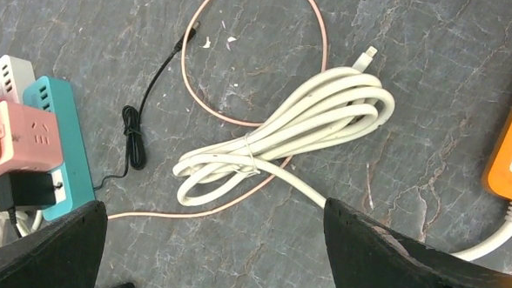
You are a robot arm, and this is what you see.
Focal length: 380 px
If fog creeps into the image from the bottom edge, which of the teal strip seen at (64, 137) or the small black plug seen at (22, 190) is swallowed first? The small black plug.
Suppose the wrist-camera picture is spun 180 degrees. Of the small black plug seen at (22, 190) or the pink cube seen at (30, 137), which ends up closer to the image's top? The small black plug.
